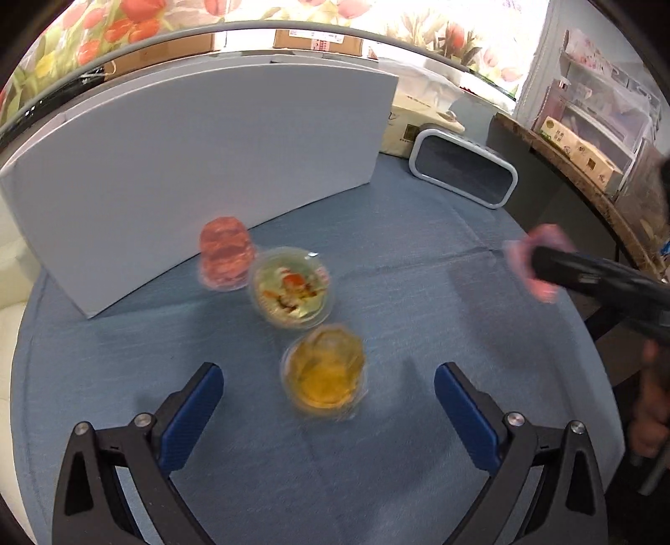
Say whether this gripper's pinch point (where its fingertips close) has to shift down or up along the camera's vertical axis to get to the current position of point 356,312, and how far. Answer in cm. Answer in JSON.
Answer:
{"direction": "up", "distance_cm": 2.1}

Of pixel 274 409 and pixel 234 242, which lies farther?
pixel 234 242

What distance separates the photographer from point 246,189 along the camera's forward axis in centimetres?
15.7

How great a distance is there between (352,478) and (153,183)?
180 mm

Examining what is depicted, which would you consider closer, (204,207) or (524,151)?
(204,207)

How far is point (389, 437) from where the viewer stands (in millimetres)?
114

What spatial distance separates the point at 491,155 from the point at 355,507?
0.343 metres

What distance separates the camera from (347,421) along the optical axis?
0.117m

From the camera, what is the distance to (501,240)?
24.0 cm

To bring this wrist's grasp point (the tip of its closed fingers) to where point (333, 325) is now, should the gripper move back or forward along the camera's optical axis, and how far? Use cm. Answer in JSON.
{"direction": "forward", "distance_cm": 1.9}

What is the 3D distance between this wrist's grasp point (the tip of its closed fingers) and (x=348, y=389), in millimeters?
21

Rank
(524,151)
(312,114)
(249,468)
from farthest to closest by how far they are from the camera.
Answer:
(524,151)
(312,114)
(249,468)

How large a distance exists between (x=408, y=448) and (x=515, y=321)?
140mm

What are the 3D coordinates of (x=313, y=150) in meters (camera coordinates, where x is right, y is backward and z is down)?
(-0.014, -0.172, -0.104)

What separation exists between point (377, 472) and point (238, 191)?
18.3 cm

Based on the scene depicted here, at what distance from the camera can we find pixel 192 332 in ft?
0.431

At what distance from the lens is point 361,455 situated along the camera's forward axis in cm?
10.7

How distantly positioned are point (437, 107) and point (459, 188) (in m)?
0.133

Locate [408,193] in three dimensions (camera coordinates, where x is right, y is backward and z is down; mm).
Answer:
(83, -255, -104)

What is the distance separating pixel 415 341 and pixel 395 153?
0.889ft

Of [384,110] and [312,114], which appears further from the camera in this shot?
[384,110]

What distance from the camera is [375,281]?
0.571ft

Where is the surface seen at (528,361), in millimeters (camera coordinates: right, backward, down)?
(154, -152, 56)

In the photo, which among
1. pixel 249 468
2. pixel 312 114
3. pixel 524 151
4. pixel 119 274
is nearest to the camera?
pixel 249 468

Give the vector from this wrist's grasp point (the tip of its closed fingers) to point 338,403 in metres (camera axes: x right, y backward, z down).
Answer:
(0.004, 0.010, 0.022)

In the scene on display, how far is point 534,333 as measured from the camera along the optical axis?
0.170 metres

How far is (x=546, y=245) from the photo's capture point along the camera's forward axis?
99 millimetres
